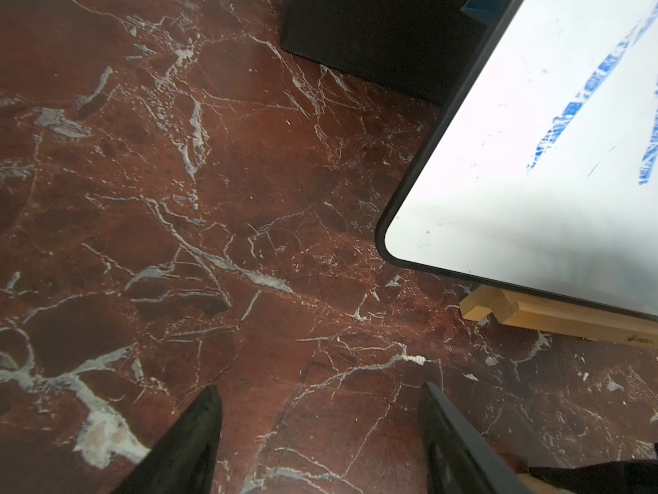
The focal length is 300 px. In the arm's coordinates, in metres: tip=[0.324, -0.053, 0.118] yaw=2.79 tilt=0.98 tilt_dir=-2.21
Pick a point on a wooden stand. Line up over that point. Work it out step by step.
Wooden stand: pixel (521, 310)
Where the gripper would land: (253, 388)
Offset right in the picture ≈ 0.165 m
Offset up in the picture ≈ 0.044 m
Picture right, in the arm's axes = (cos(yaw), sin(yaw)) = (cos(2.79), sin(2.79)) = (-0.939, 0.344)
Picture up, in the arm's axes = (-sin(yaw), cos(yaw)) = (-0.344, -0.939)
Move = offset right × picture right + offset up × picture up = 0.165 × (-0.939, 0.344) + 0.044 × (-0.344, -0.939) = (-0.170, 0.015) m
Goal = tip + move = (0.324, -0.053) + (-0.170, 0.015) = (0.154, -0.038) m
Distance to move = √((-0.170)² + 0.015²) = 0.171 m
Lined up before moving (within 0.02 m)? 0.171 ≥ 0.02, so no
